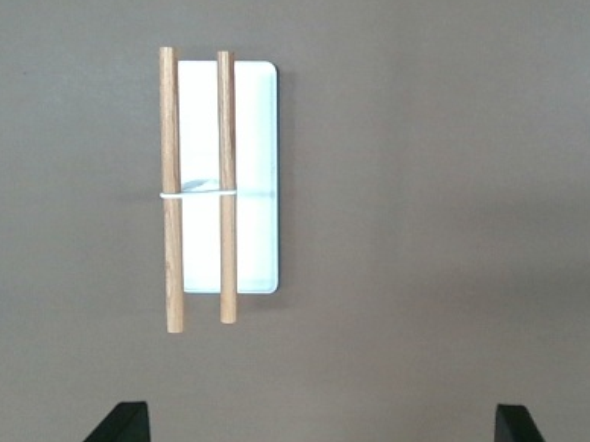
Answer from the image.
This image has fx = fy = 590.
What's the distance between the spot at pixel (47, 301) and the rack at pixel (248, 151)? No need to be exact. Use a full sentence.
The segment joining the spot at pixel (47, 301) and the rack at pixel (248, 151) has a length of 28 cm.
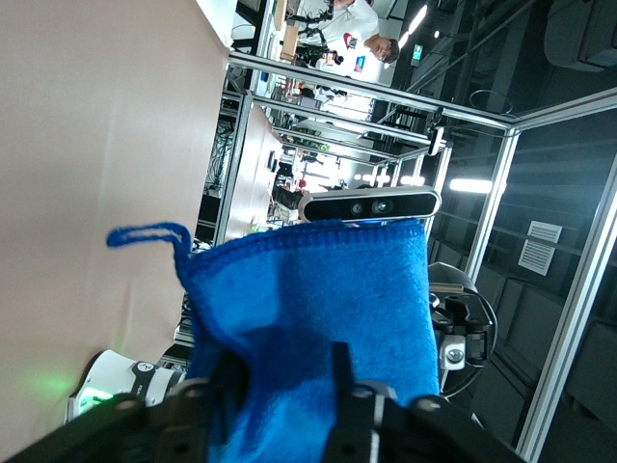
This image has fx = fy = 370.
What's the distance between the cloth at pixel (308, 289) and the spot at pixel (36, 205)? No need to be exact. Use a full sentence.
The segment joining the cloth at pixel (308, 289) and the spot at pixel (36, 205) has a length of 63 cm.
